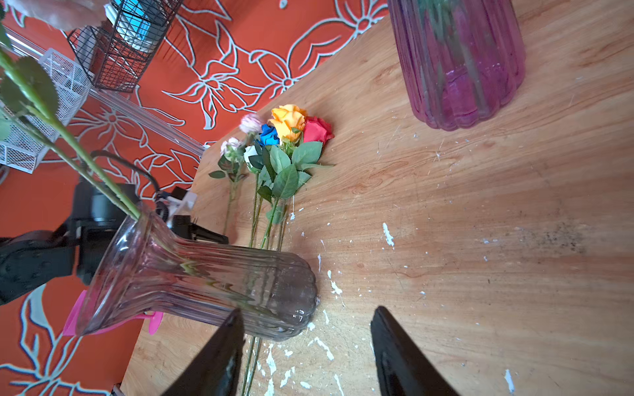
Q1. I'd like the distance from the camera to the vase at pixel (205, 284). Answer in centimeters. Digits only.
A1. 20.3

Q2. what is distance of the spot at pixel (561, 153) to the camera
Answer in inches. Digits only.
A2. 7.5

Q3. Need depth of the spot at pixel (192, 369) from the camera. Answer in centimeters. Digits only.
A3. 6.3

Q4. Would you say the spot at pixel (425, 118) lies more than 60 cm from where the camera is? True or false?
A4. false

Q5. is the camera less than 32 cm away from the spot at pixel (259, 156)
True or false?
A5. false

